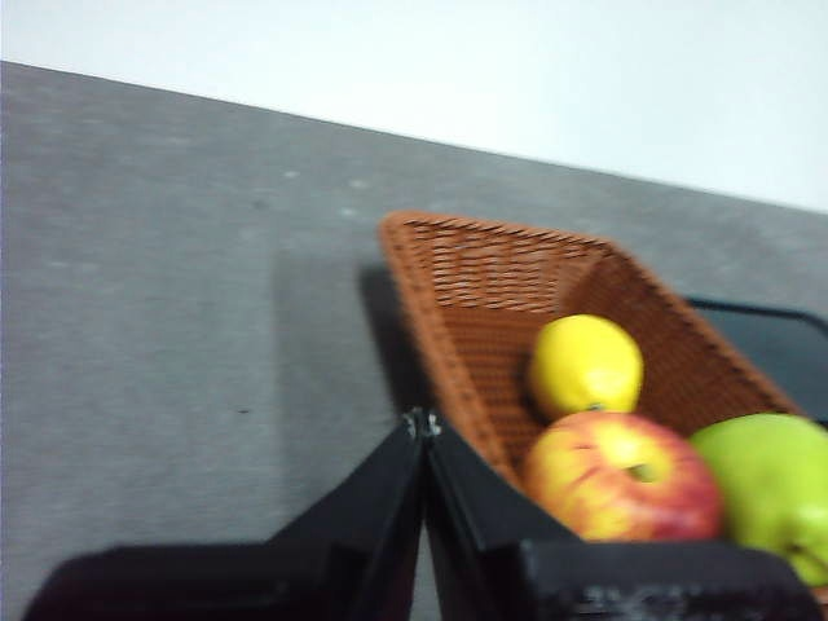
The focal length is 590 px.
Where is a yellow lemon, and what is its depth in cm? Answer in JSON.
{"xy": [584, 366], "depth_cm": 29.8}
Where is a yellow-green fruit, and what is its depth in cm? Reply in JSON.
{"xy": [778, 485], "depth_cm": 22.3}
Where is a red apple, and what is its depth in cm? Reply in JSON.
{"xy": [622, 478], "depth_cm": 20.9}
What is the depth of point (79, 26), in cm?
60.8
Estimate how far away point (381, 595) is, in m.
0.08
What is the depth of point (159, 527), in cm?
22.8
